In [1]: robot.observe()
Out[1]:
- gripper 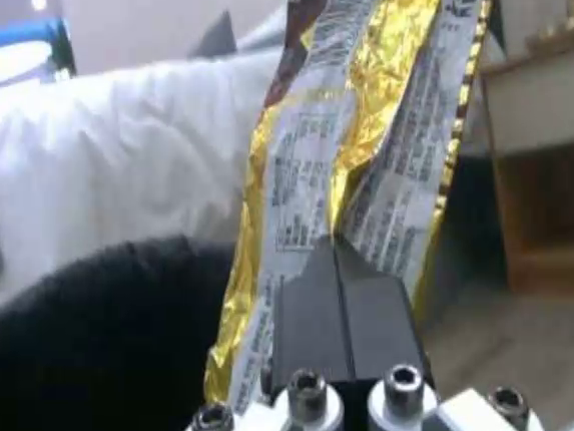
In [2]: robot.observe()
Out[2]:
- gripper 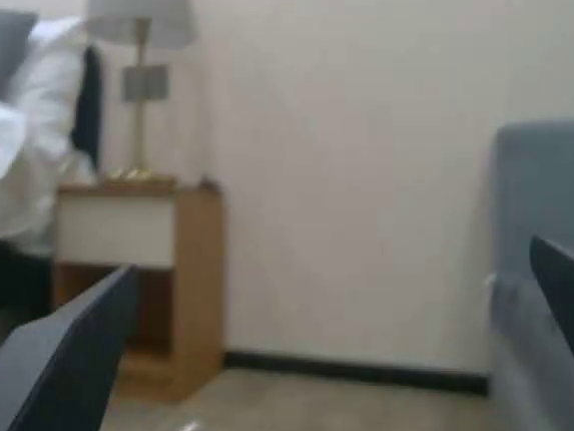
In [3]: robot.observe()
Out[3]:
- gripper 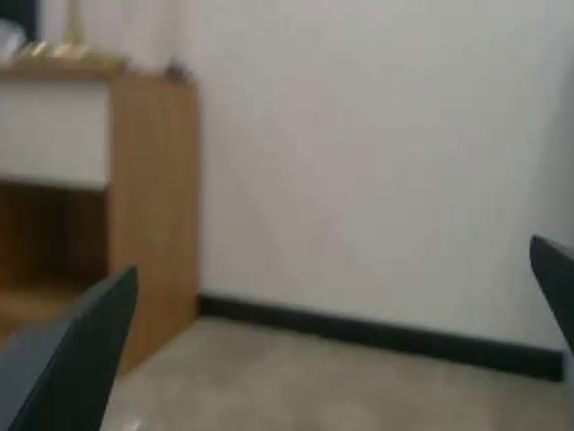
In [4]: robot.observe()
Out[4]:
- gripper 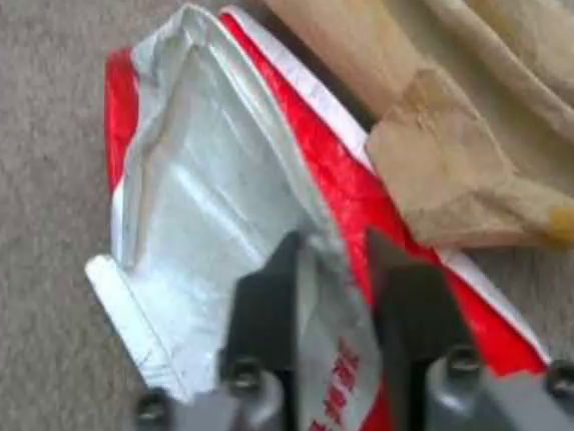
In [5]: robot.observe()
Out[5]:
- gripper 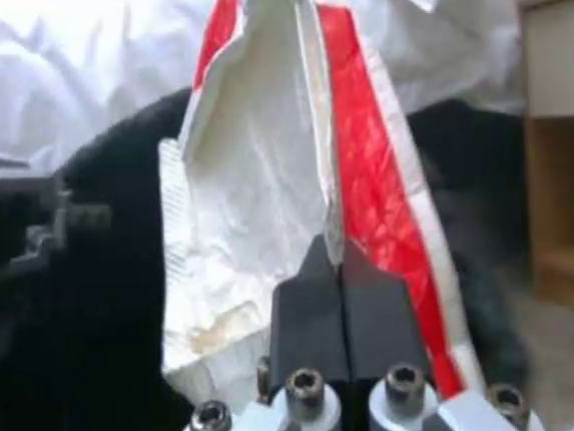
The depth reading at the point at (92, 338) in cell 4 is 152 mm.
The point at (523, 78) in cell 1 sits 1113 mm from the camera.
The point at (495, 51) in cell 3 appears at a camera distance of 969 mm.
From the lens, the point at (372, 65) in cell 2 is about 1491 mm away.
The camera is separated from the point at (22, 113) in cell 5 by 629 mm.
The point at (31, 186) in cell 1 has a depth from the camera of 618 mm.
